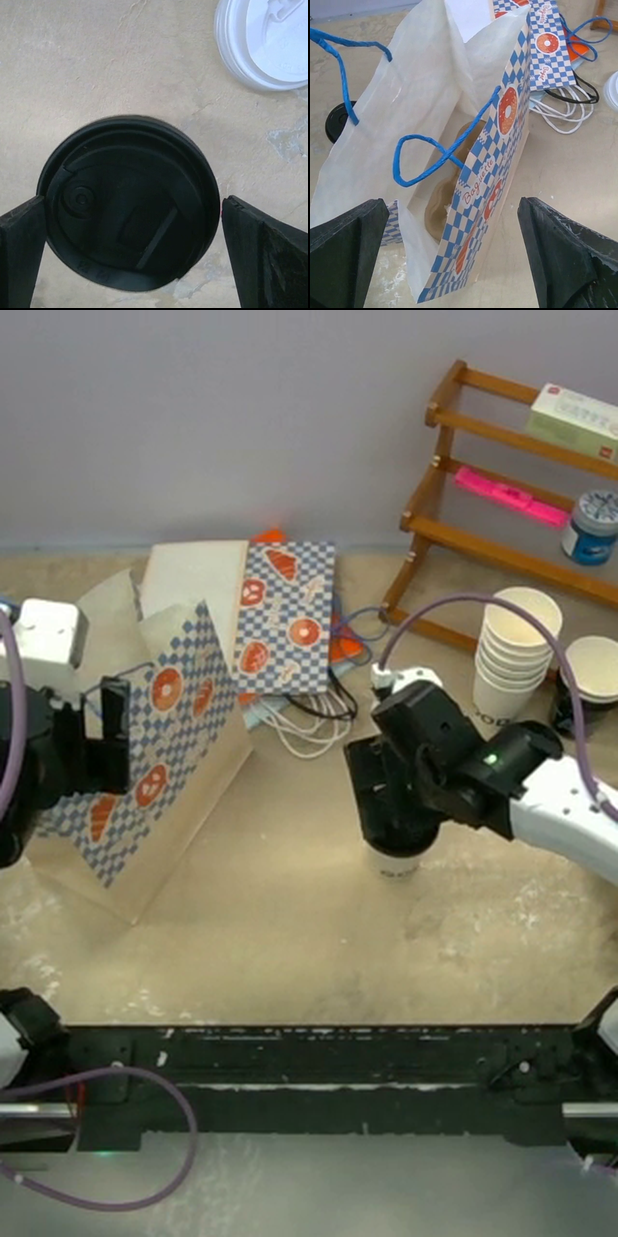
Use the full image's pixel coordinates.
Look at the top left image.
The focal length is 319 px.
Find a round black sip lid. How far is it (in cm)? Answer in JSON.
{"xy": [129, 201], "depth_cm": 13.6}
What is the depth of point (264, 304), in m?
0.100
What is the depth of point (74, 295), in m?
0.305
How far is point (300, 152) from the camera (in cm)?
25.3
